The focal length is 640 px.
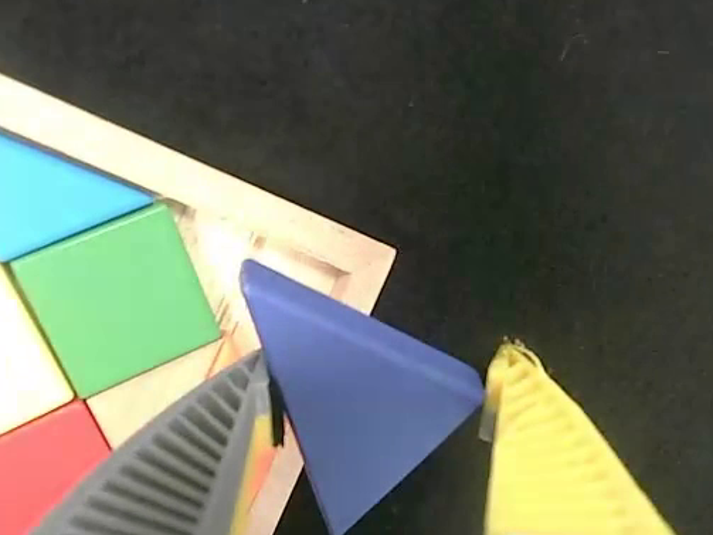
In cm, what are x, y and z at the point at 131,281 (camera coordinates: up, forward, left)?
(-0.3, 14.2, 5.0)

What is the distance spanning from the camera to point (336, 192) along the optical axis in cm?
16.1

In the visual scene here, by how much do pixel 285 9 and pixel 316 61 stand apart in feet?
0.044

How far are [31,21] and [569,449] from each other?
0.129m

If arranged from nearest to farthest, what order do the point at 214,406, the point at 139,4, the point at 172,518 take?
1. the point at 172,518
2. the point at 214,406
3. the point at 139,4

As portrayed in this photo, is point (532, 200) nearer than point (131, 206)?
No

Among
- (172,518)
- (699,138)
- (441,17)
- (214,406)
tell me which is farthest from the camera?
(699,138)

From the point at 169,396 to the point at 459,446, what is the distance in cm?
8.8

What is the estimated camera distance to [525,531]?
8.4 cm

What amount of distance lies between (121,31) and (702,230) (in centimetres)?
17.8

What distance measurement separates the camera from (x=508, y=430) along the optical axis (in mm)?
107

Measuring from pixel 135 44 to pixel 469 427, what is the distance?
136mm

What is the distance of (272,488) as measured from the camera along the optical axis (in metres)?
0.165

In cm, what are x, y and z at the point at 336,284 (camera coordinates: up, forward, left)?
(-0.4, 16.1, 0.5)

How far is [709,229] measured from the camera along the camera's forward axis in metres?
0.210

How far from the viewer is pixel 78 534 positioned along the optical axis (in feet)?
0.261

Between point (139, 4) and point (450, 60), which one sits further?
point (450, 60)

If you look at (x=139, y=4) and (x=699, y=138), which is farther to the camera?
(x=699, y=138)

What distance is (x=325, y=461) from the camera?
0.417 feet

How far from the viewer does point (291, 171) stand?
0.155m

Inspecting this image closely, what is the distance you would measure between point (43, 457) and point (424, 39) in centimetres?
13.4

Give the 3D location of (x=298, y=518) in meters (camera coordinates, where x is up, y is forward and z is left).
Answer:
(-0.069, 0.178, 0.016)

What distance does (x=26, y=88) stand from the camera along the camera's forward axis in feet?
0.417
